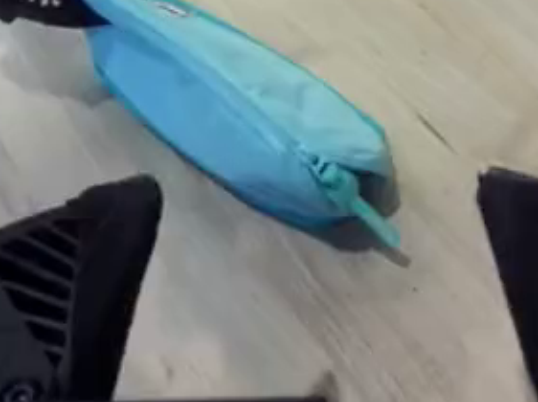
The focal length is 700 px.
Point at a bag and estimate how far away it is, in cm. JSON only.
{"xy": [267, 129], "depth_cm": 36.1}
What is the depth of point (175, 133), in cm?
42.3
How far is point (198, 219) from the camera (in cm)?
43.4
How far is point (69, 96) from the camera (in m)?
0.496
